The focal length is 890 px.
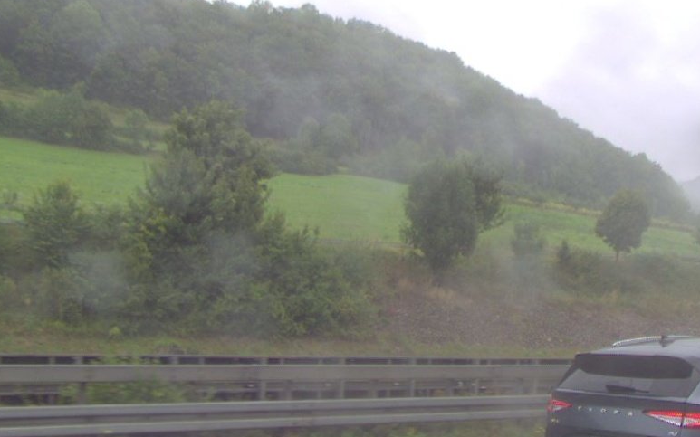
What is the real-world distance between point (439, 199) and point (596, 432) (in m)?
41.8

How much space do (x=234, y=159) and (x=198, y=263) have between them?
292 inches

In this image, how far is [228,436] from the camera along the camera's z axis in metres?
10.4

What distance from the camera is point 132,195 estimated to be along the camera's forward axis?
1435 inches

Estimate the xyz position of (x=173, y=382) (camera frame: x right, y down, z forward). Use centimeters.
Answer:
(-207, 184, 1023)

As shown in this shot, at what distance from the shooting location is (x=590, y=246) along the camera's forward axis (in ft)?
216

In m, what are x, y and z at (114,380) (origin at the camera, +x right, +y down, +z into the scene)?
(-2.66, 1.75, 9.83)

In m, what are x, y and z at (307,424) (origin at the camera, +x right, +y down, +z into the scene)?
(-0.54, 2.56, 11.29)

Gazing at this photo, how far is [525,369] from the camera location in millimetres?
5840

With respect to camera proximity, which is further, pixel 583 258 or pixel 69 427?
pixel 583 258

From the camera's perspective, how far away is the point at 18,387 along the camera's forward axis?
10096 mm

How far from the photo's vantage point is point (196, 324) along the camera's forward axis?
35.0 m

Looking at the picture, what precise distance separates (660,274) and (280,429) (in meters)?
59.3

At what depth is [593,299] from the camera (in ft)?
180

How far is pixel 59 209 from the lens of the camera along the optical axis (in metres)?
34.6

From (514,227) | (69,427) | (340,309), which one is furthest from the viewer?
(514,227)

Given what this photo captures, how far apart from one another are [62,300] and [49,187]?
5.29 m

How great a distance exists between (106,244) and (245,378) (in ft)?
75.4

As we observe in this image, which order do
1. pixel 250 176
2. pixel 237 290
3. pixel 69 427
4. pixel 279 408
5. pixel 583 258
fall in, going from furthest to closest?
pixel 583 258
pixel 250 176
pixel 237 290
pixel 279 408
pixel 69 427

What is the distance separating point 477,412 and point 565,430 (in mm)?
632

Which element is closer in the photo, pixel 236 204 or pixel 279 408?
pixel 279 408

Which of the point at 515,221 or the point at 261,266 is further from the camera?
the point at 515,221

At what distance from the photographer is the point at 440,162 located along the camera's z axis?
158ft
